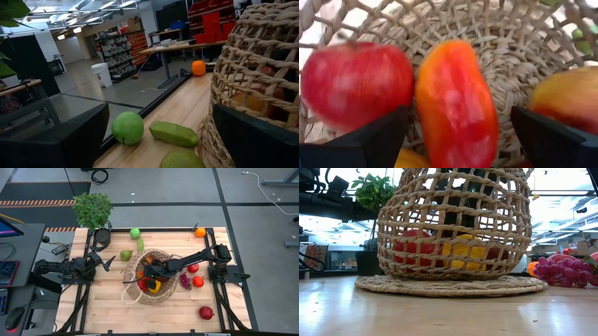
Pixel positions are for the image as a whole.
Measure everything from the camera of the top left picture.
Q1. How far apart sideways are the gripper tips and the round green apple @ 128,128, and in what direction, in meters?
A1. left: 0.064m

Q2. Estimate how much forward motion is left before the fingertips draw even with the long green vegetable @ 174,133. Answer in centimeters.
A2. 17.9cm

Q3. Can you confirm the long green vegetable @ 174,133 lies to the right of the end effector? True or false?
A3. true

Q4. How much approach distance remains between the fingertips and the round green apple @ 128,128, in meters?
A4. 0.202m

